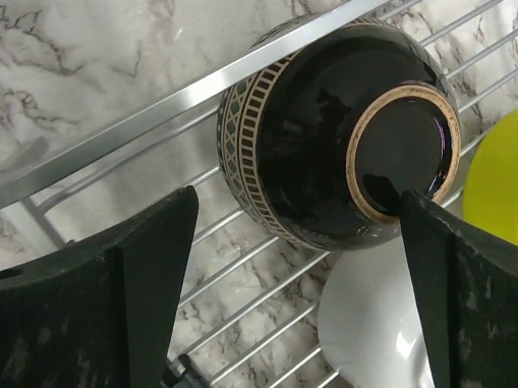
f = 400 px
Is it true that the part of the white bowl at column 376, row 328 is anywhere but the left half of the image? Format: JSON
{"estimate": "yes"}

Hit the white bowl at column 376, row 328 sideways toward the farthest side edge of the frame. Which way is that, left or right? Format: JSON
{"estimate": "left"}

